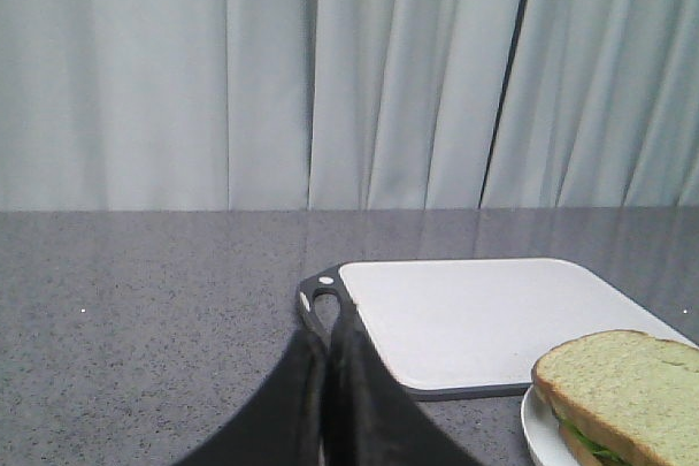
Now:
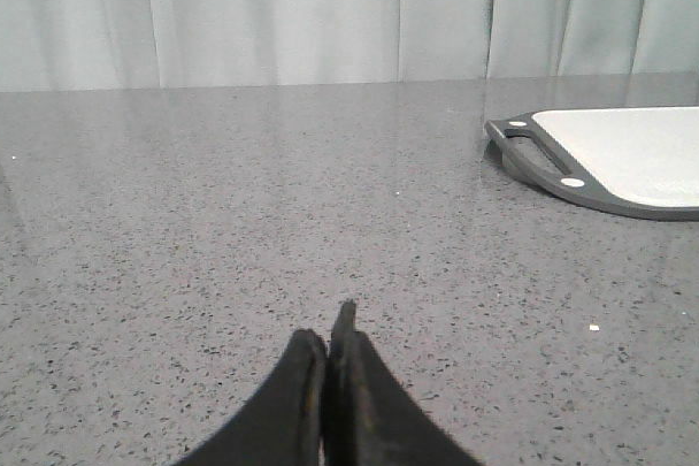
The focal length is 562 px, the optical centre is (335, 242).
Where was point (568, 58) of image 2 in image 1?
[375, 194]
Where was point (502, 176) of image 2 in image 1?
hidden
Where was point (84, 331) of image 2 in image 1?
out of view
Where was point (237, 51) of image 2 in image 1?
[64, 176]
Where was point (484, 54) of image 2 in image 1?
[305, 189]
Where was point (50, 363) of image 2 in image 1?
out of view
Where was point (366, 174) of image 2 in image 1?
[187, 346]
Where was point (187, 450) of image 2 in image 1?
out of view
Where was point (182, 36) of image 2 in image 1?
[3, 160]
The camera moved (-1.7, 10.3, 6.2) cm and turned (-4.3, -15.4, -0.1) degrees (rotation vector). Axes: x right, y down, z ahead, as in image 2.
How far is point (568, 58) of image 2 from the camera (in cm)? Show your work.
Same point in image 1: (375, 194)
Lens distortion: small
Without the rotation = (375, 194) rotated by (4.3, 15.4, 0.1) degrees = (535, 147)
Disparity in y = 147 − 58 = 89 px
Pixels from centre = 147 − 242 = -95 px
Depth = (focal length × move down − pixels from centre × move ahead) / disparity = (562 × 10.3 − (-95) × 6.2) / 89 = (5788.6 − (-589)) / 89 = 6377.6 / 89 = 71.7 cm
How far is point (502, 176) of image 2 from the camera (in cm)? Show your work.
Same point in image 1: hidden, so can't triangulate
Depth ≈ 41.9 cm
